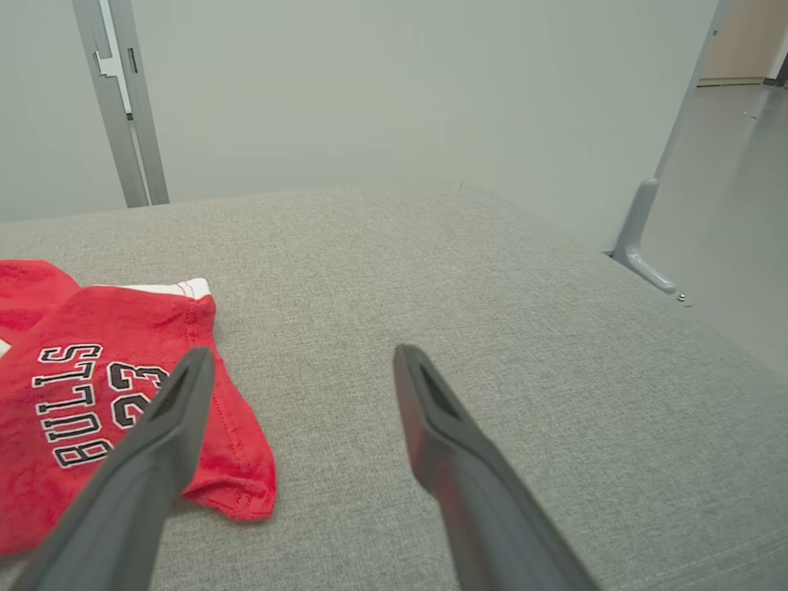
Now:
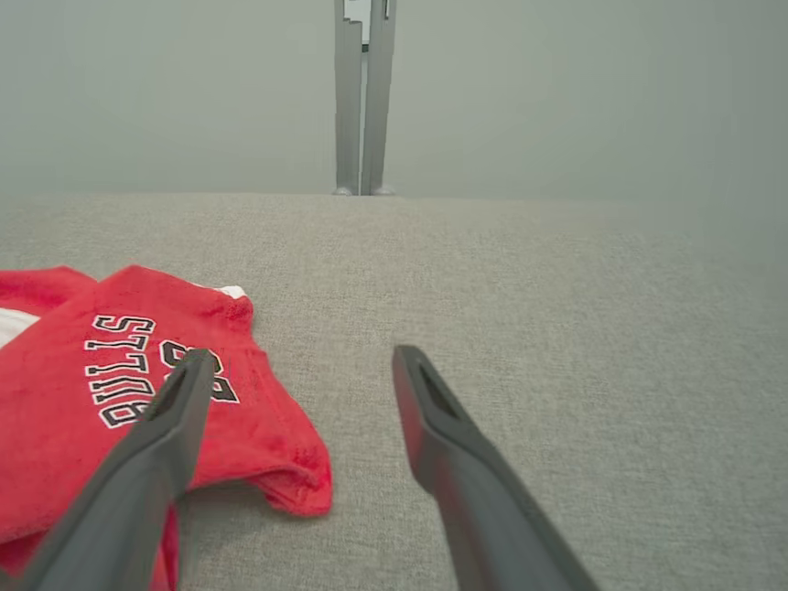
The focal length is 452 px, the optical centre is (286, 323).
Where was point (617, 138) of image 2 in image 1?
[341, 149]
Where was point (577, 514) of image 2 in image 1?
[249, 349]
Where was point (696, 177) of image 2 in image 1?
[405, 171]
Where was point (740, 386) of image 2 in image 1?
[369, 265]
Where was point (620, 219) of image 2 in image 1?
[317, 192]
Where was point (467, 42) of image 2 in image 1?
[207, 87]
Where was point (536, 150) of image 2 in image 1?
[286, 166]
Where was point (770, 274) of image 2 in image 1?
[406, 205]
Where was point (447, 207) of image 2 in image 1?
[194, 202]
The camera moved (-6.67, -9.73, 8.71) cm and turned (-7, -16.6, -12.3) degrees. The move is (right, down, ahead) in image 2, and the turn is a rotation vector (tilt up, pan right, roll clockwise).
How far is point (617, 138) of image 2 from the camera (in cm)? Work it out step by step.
In image 1: (341, 149)
Lens distortion: too large to triangulate
Depth by eye ~ 62.0 cm
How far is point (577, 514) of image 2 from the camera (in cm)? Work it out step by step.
In image 1: (249, 349)
Lens distortion: small
Corrected for the turn = (249, 349) rotated by (7, 16.6, 12.3) degrees = (382, 299)
Parallax in y = 299 - 514 = -215 px
Pixels from centre = 299 - 323 = -24 px
Depth = (focal length * move down - pixels from centre * move ahead) / parallax = (452 * (-9.73) - (-24) * 8.71) / (-215) = (-4397.96 - (-209.04)) / (-215) = -4188.92 / (-215) = 19.5 cm
